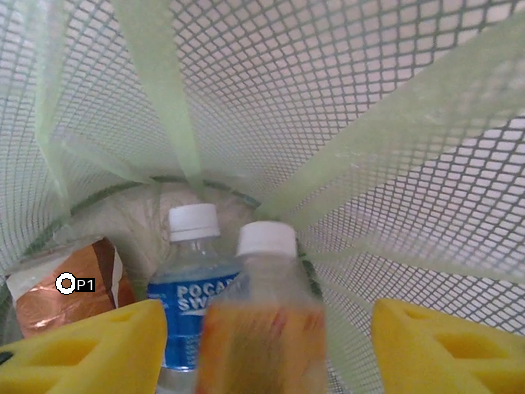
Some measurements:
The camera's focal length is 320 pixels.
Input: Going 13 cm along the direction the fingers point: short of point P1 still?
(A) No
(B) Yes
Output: (A)
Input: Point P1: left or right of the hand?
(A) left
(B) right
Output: (A)
